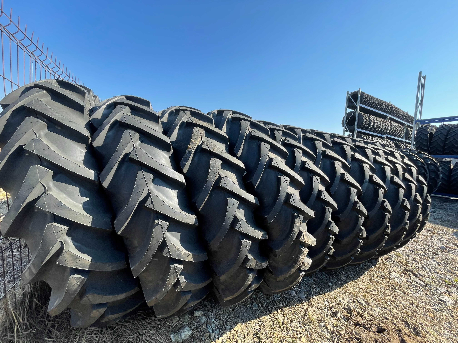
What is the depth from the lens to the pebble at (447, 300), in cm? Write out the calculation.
Opposite edges: (440, 296), (452, 304)
Real span across the view ≈ 11.8 cm
Span in pixels = √((452 - 440)² + (304 - 296)²) = 14 px
Focal length ≈ 200 px
Depth = focal length · real span / span in pixels = 200 · 11.8 / 14 = 168.6 cm
